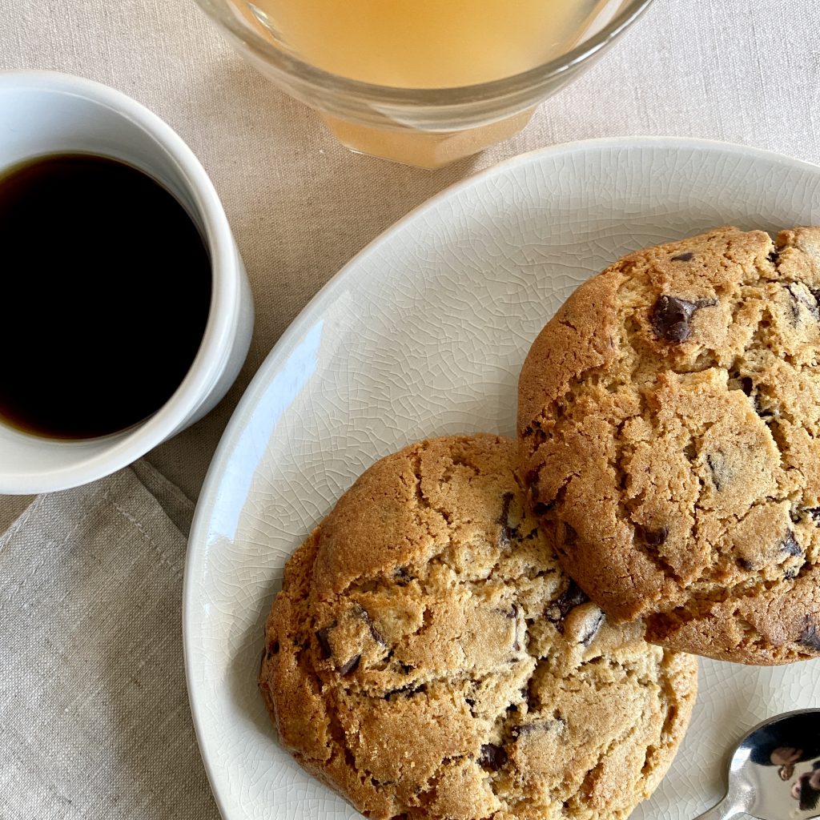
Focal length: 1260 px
The estimated depth of the glass base from the camera is 27.0 centimeters.
The camera is separated from the chocolate chip at pixel (676, 316) by 26.0 centimeters.
From the lens, the surface at (74, 46) is about 30.9 centimeters away.
